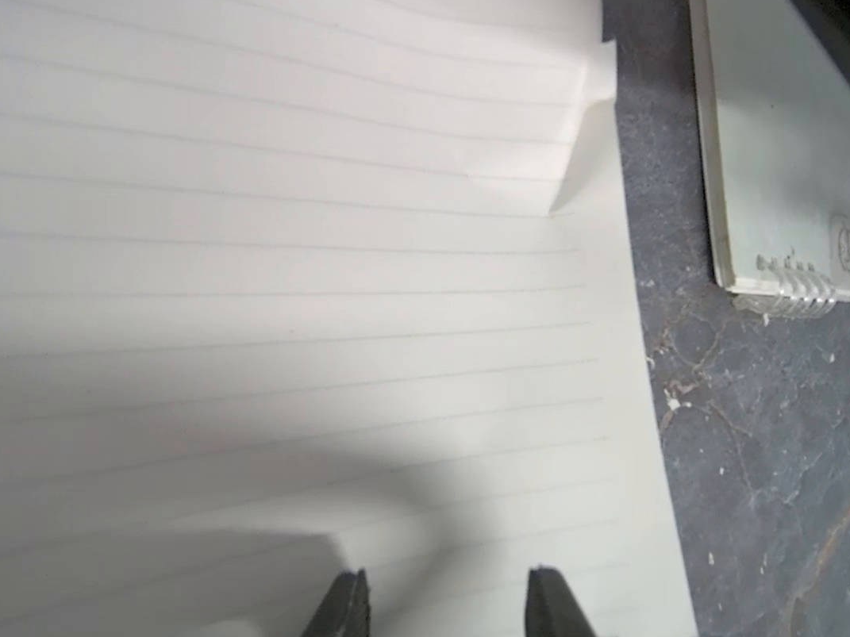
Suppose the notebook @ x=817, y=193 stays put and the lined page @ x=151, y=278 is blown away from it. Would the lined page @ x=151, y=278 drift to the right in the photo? No
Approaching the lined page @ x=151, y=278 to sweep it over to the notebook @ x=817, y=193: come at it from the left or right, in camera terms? Left
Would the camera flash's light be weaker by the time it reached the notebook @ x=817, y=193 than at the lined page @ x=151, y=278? Yes
